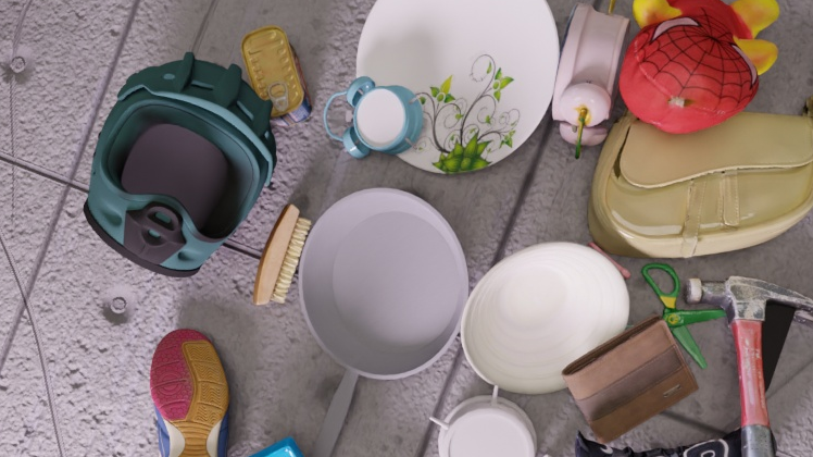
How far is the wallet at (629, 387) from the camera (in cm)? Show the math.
Opposite edges: (577, 408), (680, 349)
Physical span across the view ~ 12.3 cm
Span in pixels = sqrt((680 - 577)**2 + (408 - 349)**2) = 119 px
Focal length ~ 1000 px
Distance = focal length * physical span / span in pixels = 1000 * 12.3 / 119 = 103.4 cm
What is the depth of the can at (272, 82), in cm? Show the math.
Opposite edges: (260, 27), (291, 124)
Physical span across the view ~ 11.3 cm
Span in pixels = sqrt((291 - 260)**2 + (124 - 27)**2) = 102 px
Distance = focal length * physical span / span in pixels = 1000 * 11.3 / 102 = 110.8 cm
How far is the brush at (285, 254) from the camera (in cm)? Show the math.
Opposite edges: (294, 204), (261, 305)
Physical span across the view ~ 11.8 cm
Span in pixels = sqrt((294 - 261)**2 + (305 - 204)**2) = 106 px
Distance = focal length * physical span / span in pixels = 1000 * 11.8 / 106 = 111.3 cm
